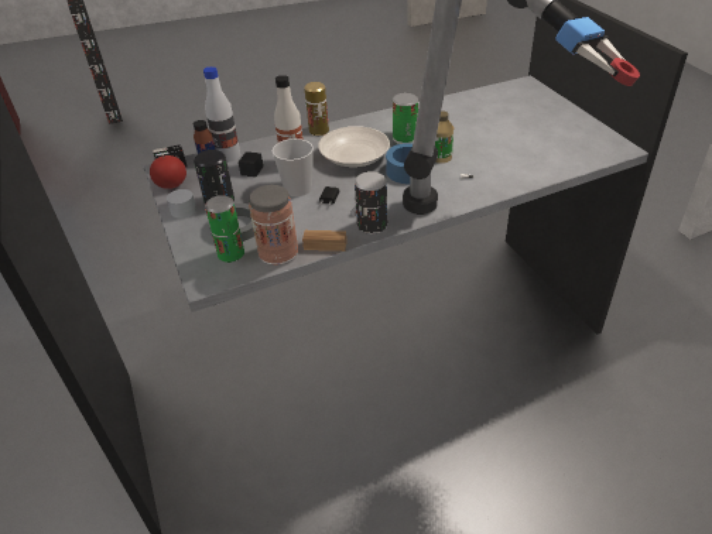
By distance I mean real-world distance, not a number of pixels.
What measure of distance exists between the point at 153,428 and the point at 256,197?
95.4 cm

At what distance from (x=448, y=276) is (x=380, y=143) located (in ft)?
2.63

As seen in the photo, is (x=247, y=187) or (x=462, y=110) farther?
(x=462, y=110)

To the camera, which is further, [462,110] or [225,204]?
[462,110]

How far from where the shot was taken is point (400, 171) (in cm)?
141.4

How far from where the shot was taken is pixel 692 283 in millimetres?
2103

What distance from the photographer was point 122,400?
5.424ft

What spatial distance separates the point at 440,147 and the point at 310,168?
328 millimetres

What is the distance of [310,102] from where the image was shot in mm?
1546

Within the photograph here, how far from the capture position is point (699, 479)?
5.167 ft

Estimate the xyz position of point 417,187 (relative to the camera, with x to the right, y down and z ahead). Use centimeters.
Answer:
(13.4, -17.6, 131.1)

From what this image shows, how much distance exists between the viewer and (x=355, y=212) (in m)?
1.34

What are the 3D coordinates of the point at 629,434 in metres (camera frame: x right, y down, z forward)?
(0.780, 0.477, 1.688)

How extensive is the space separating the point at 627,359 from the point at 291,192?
1.21 meters

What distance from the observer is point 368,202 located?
124.1cm

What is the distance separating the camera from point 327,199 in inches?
54.43
